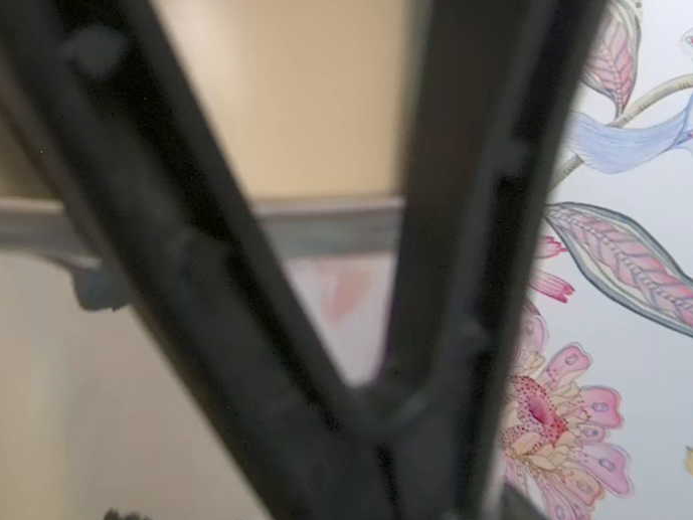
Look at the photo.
The real-world distance between the spot at (686, 397) and the spot at (618, 519) is approximately 99mm.
Of the spot at (516, 314) and the spot at (671, 442), the camera is farther from the spot at (671, 442).
Along the camera's viewing axis, the spot at (686, 397) is 578mm out.
The depth of the spot at (558, 316) is 602mm.
The photo places the spot at (618, 519) at a depth of 598mm.
Looking through the camera, the spot at (619, 204) is about 584mm away.
